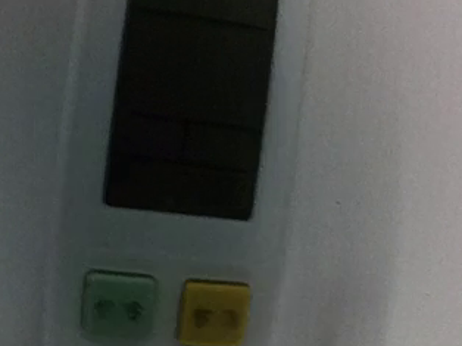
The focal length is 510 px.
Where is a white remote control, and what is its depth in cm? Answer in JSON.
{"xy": [184, 102], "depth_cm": 8.0}
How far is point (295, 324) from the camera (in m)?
0.097
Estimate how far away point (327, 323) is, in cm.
9.8
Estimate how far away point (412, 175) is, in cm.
9.5
